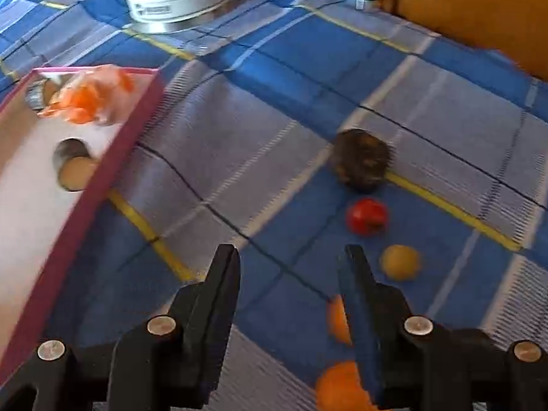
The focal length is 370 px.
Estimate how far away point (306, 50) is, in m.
0.380
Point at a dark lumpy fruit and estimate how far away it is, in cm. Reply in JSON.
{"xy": [361, 159], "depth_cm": 26.3}
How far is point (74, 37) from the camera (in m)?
0.450
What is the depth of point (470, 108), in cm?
32.3
